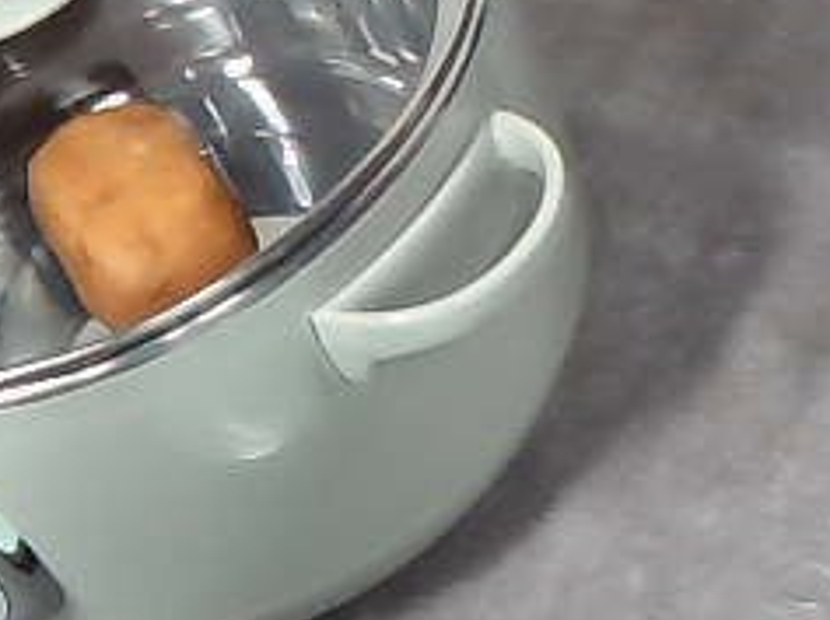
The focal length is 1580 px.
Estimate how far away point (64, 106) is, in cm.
51.4
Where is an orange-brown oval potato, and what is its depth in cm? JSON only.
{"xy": [138, 211], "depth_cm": 43.8}
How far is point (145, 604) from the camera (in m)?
0.412
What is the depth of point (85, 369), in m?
0.354
